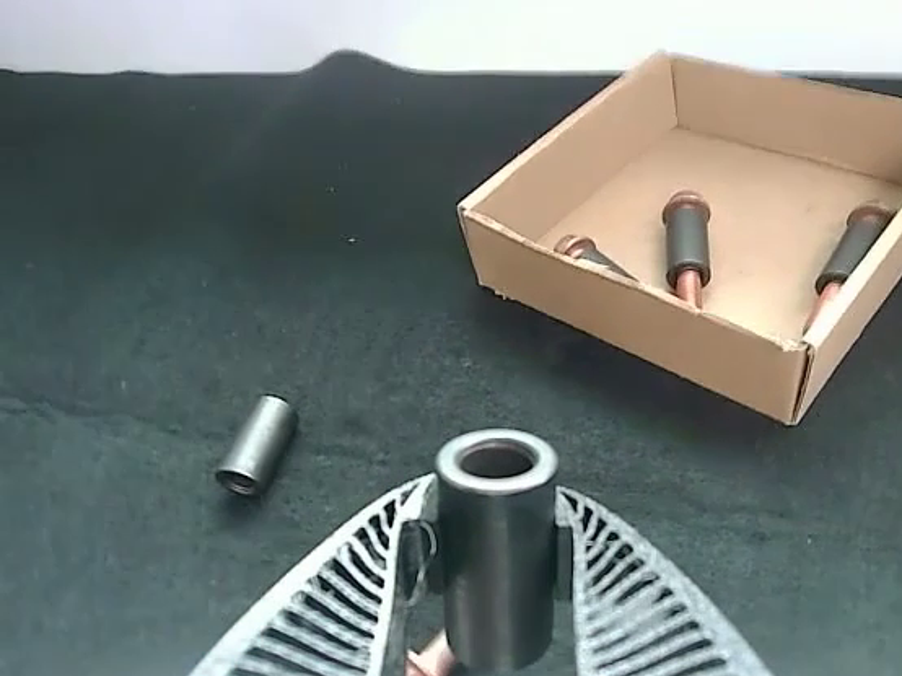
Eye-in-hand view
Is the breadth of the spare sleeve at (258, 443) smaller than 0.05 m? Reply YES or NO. YES
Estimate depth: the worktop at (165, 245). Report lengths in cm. The camera is 43.9 cm from the worktop at (165, 245).
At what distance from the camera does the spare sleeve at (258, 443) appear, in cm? Roughly 29.5 cm from the viewpoint.
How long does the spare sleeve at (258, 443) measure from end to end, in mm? Best guess, 42 mm.
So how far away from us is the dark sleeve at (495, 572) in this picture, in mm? Looks like 118 mm.
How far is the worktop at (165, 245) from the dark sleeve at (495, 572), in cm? I get 39.6 cm.
